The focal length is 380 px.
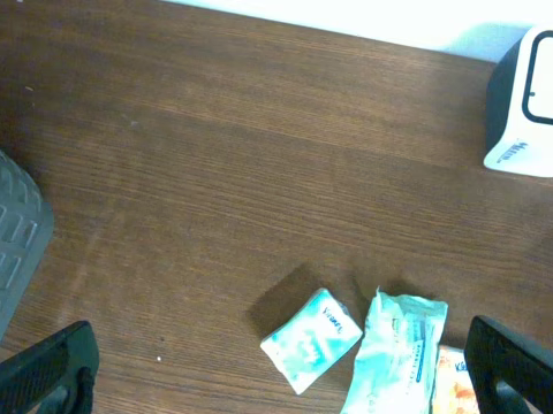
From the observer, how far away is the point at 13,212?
0.973ft

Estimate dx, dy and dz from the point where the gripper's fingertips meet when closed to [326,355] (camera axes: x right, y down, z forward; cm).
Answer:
(4.2, 9.3, 22.0)

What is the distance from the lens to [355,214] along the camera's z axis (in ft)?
1.255

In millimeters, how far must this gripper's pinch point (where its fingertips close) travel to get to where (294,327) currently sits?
233

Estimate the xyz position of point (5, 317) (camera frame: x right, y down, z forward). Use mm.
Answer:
(-238, 98, 330)

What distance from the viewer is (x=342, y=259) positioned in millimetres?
368

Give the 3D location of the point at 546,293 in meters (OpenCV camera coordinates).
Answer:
(0.268, 0.086, 0.361)

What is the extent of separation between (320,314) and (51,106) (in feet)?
1.187

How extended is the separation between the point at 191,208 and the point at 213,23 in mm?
235

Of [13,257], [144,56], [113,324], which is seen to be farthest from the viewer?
[144,56]

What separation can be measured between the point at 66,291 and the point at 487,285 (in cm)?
40.7

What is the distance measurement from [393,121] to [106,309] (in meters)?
0.353

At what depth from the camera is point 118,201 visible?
381mm

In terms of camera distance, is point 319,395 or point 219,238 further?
point 219,238

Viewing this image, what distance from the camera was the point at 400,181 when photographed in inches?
15.53

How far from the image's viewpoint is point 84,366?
9.1cm

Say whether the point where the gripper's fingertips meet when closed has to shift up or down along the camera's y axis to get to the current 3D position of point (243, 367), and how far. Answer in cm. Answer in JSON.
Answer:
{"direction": "down", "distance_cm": 11.1}

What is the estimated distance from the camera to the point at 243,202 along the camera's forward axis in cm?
38.4

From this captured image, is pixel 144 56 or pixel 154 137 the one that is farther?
pixel 144 56

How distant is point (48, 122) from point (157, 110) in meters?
0.116

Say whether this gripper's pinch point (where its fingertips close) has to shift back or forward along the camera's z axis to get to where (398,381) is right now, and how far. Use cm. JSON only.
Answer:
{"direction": "forward", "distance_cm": 20.3}

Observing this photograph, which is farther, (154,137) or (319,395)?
(154,137)

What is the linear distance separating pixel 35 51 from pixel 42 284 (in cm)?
27.2

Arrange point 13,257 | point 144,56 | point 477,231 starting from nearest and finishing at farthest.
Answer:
1. point 13,257
2. point 477,231
3. point 144,56

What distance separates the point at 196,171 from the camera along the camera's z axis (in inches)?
15.46

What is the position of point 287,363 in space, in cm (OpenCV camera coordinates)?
(0.9, 13.1, 31.1)

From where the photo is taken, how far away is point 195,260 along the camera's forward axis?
0.365 meters
